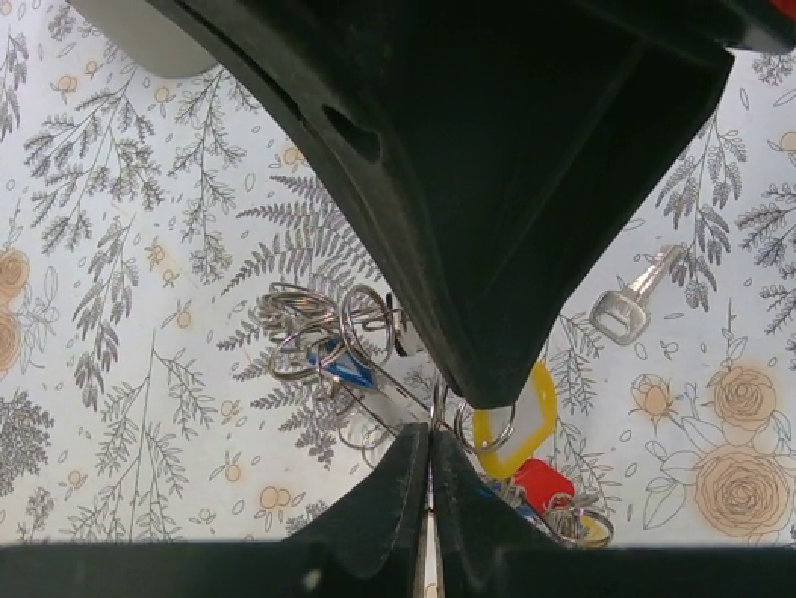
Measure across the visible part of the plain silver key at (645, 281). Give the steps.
Actual size ~ 5.2 cm
Edge pixels: (606, 334), (673, 245)
Size in the image = sqrt((673 - 606)**2 + (334 - 245)**2) = 111 px
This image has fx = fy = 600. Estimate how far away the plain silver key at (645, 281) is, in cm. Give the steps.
Distance = focal length * actual size / size in the image = 600 * 5.2 / 111 = 28.1 cm
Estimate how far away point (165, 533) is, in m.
0.312
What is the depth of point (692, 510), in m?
0.263
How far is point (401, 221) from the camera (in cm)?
8.8
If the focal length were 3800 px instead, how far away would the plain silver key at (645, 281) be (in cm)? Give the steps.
Distance = focal length * actual size / size in the image = 3800 * 5.2 / 111 = 178.0 cm
